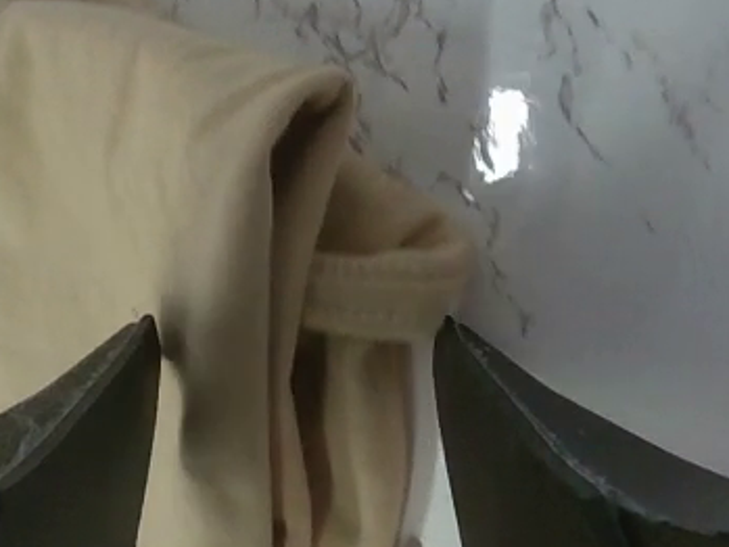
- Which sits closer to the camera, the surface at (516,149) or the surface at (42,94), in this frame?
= surface at (516,149)
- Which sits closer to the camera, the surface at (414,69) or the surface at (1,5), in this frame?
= surface at (414,69)
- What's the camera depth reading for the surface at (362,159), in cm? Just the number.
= 14.9
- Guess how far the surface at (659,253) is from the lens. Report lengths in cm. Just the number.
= 13.1
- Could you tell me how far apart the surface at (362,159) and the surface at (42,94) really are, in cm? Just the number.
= 6.9
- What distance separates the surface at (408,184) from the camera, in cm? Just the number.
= 15.0
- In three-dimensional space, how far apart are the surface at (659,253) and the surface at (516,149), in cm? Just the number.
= 2.8
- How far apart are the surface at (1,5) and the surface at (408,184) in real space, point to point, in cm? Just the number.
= 9.9
